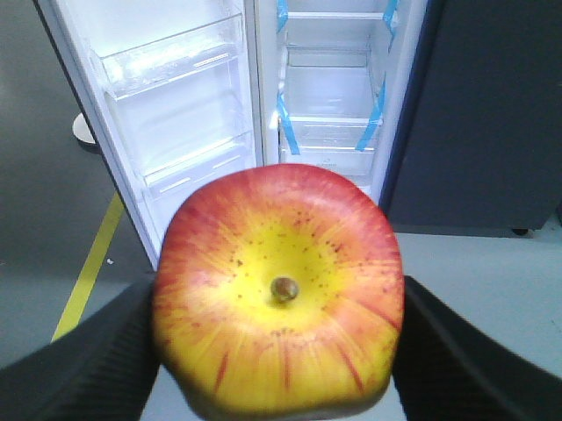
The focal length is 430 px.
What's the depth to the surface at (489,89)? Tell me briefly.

Estimated at 38.7 inches.

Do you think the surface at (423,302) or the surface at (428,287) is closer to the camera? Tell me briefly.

That would be the surface at (423,302).

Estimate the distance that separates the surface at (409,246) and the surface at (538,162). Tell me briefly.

Straight line: 16.7 inches.

